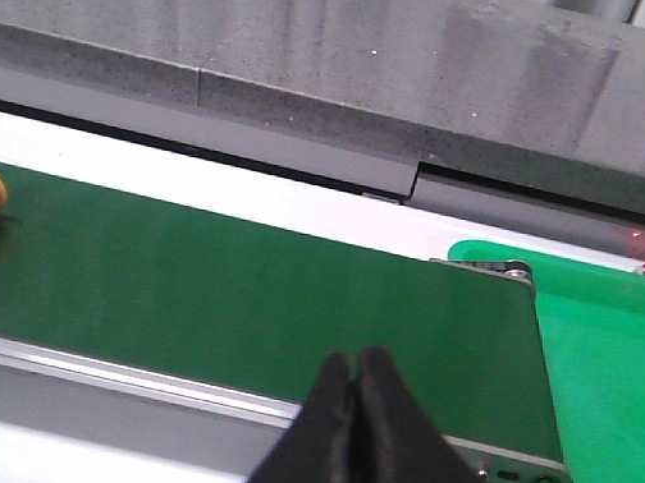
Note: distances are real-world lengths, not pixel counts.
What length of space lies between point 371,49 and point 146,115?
0.872 ft

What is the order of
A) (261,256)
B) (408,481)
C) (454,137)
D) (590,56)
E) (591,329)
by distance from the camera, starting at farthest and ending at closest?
(590,56) > (454,137) > (591,329) > (261,256) > (408,481)

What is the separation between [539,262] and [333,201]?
20.3cm

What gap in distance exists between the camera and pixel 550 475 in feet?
1.067

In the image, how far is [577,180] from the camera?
1.912 ft

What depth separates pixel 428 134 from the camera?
23.03 inches

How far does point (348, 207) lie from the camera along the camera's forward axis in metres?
0.616

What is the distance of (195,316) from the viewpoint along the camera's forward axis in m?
0.370

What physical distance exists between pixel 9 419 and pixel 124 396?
82 millimetres

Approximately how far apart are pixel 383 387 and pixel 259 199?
51.4 centimetres

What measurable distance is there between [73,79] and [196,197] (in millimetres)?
171

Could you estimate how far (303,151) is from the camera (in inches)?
24.81

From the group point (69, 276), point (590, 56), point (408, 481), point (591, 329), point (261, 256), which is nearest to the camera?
point (408, 481)

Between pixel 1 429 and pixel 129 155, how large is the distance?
316mm

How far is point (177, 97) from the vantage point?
2.002ft

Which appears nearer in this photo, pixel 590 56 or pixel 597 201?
pixel 597 201

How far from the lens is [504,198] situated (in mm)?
622

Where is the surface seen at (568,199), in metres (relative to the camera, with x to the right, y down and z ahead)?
(0.243, -0.041, 0.612)

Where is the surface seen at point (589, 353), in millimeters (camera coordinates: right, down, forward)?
(215, 90, 503)

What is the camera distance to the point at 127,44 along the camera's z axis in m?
0.607

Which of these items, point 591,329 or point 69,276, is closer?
point 69,276

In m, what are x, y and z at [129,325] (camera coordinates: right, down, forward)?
(-0.106, 0.046, 0.357)
